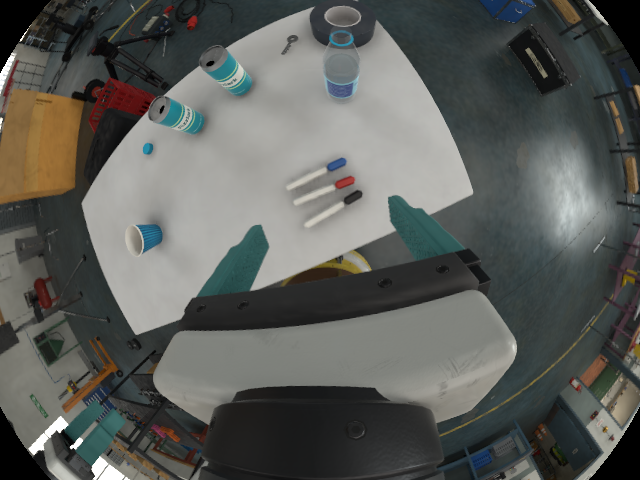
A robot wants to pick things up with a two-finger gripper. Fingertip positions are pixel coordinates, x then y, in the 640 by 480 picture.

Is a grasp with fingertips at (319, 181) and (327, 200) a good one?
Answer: Yes

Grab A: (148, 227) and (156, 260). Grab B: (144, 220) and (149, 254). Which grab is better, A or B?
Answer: B

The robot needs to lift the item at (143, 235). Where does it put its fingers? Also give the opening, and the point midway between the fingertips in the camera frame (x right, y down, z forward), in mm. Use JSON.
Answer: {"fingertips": [[145, 220], [152, 252]], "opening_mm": 84, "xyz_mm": [-433, -8, 430]}

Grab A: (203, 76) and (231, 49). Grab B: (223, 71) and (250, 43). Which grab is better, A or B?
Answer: A

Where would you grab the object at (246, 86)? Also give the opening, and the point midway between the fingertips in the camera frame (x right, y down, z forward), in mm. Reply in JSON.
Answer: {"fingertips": [[204, 78], [234, 50]], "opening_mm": 78, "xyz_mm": [-190, -332, 284]}

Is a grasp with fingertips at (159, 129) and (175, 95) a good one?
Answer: Yes

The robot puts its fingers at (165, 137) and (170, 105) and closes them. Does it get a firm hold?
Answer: No

